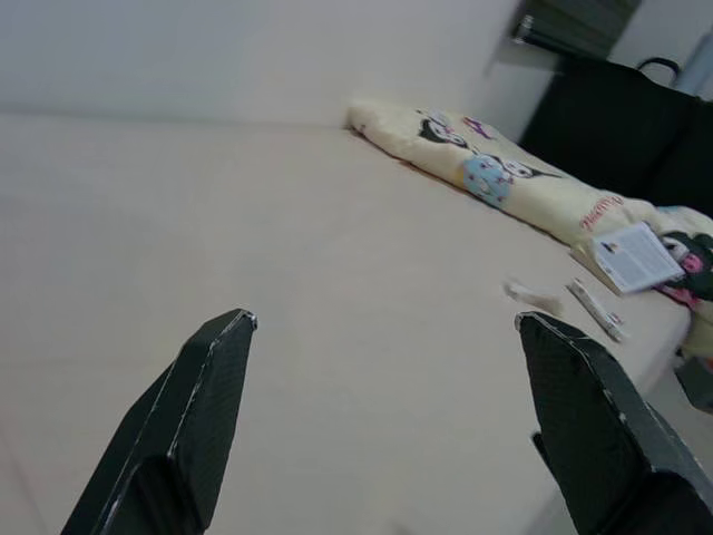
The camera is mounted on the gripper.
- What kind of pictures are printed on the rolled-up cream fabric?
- Cartoon characters
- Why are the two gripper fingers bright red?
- The gripper fingers are not red; they are black.
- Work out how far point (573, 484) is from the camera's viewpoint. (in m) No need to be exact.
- 0.08 metres
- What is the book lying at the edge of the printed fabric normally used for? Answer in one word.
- Reading
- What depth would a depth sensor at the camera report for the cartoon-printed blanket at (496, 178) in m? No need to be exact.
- 1.01 metres
